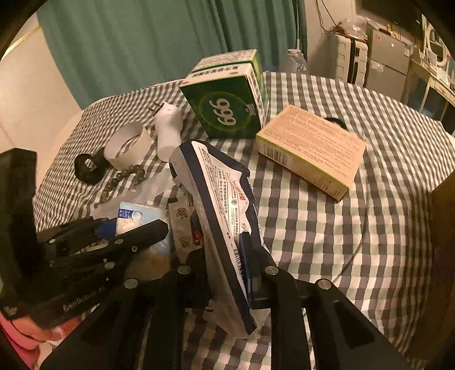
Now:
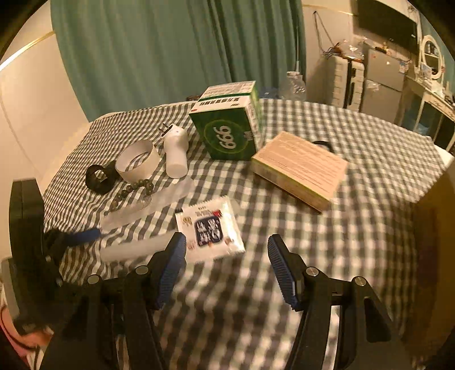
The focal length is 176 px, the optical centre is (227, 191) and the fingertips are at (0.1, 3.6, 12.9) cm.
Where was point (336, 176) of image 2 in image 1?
[354, 157]
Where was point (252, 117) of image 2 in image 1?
[255, 88]
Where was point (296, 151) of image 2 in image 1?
[307, 128]
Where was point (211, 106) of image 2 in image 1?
[206, 76]
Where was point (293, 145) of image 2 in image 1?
[303, 121]
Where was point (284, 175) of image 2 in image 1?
[294, 155]
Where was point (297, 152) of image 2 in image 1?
[308, 128]
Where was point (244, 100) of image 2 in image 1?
[244, 67]
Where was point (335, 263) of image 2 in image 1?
[353, 261]
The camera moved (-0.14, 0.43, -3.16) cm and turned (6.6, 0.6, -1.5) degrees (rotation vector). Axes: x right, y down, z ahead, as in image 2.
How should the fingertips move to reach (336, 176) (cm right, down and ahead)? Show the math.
Same point in image 1: (354, 157)
Lens distortion: too large to triangulate
Estimated depth ≈ 16.8 cm
Right of the camera ≈ 12.1 cm
Down from the camera ≈ -1.7 cm
From the fingertips = (right, down, depth) − fingertips = (12.1, -1.7, 16.8) − (0.1, 3.6, 12.9) = (12.0, -5.3, 3.9) cm
Between the fingers? no
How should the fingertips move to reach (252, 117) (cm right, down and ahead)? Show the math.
Same point in image 1: (255, 88)
Lens distortion: too large to triangulate
Estimated depth ≈ 19.6 cm
Right of the camera ≈ 3.0 cm
Down from the camera ≈ -8.7 cm
From the fingertips = (right, down, depth) − fingertips = (3.0, -8.7, 19.6) − (0.1, 3.6, 12.9) = (2.9, -12.3, 6.7) cm
Between the fingers? no
